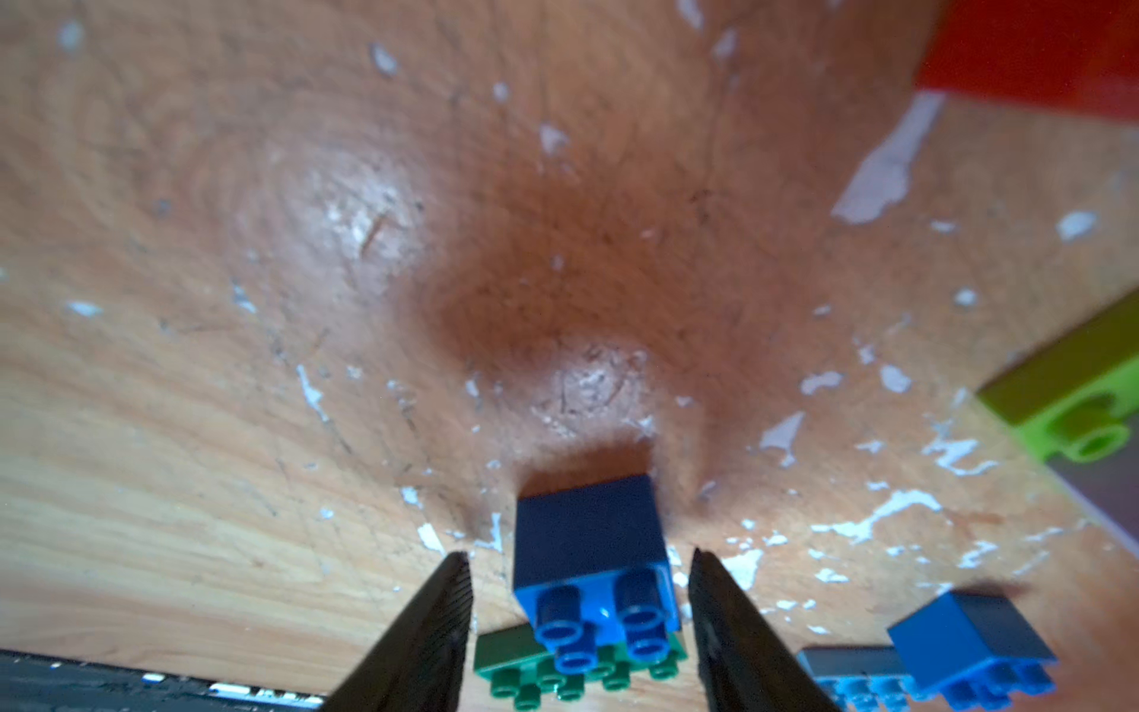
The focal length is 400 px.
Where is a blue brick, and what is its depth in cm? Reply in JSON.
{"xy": [595, 594], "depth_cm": 8.2}
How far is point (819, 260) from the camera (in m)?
0.07
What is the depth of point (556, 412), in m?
0.08
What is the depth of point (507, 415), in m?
0.08
